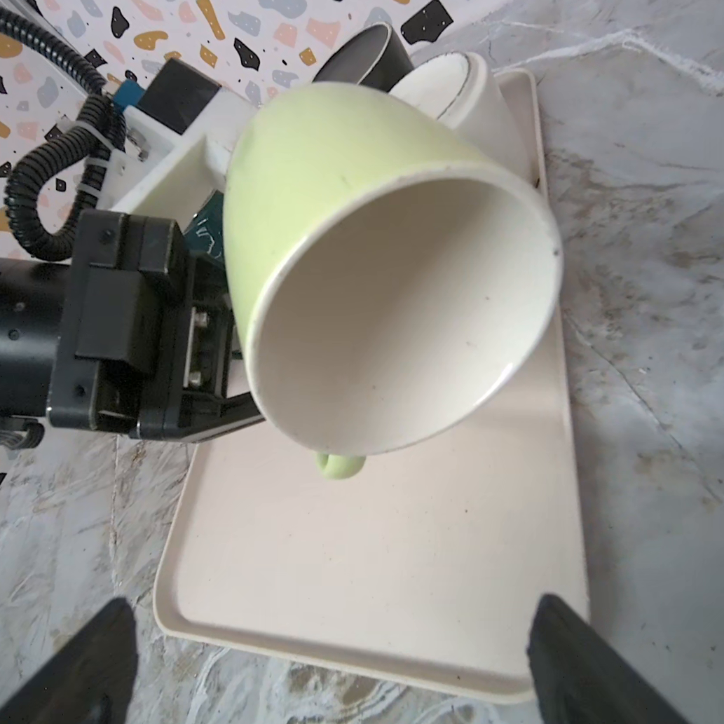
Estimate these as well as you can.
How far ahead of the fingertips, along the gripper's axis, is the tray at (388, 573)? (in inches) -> Around 4 inches to go.
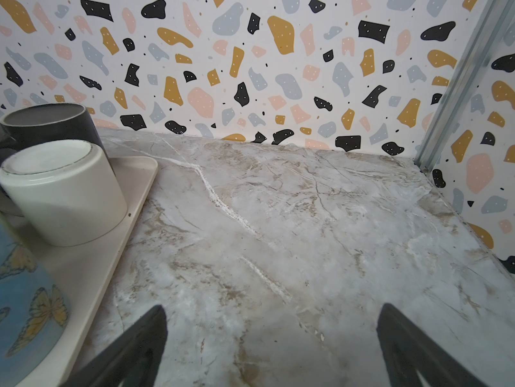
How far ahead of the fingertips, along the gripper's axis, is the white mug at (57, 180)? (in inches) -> Around 5 inches to go.
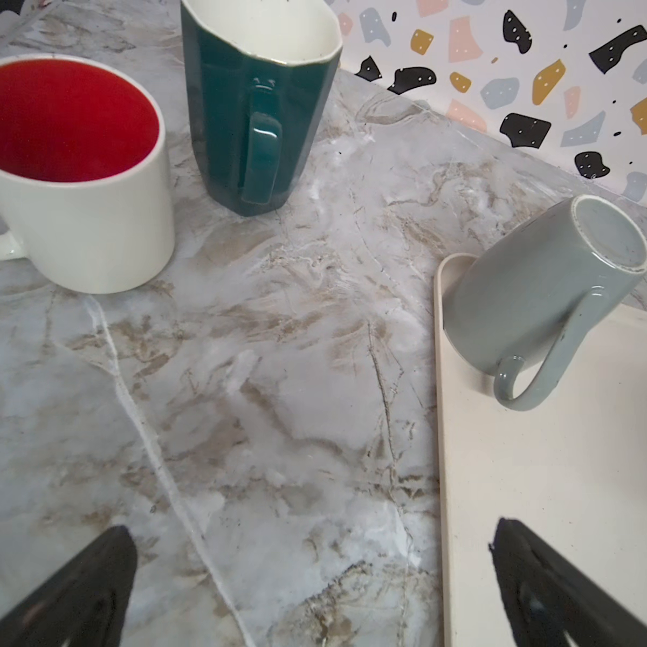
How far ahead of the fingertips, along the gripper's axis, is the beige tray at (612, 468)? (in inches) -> Around 5 inches to go.
